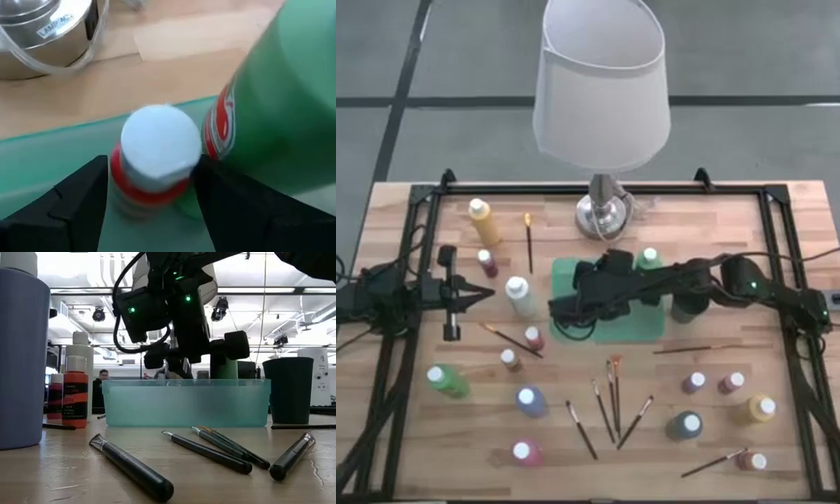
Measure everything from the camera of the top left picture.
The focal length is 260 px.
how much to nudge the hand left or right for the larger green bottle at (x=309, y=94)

Approximately 30 mm right.

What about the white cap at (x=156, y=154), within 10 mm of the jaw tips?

no

